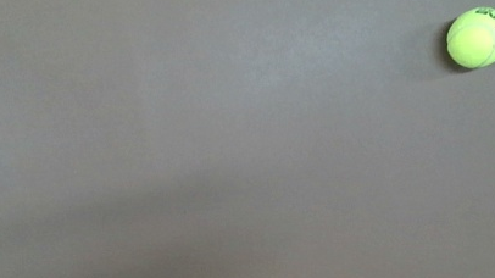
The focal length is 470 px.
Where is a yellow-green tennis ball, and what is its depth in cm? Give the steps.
Pixel: (479, 34)
Edge pixels: (466, 12), (491, 62)
Apparent size = √((491 - 466)² + (62 - 12)²) = 56 px
Real size ≈ 6.5 cm
Distance from the camera = focal length · real size / apparent size = 470 · 6.5 / 56 = 54.6 cm
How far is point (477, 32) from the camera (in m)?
0.531
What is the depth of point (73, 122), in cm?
61.0
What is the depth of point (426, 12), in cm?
57.9
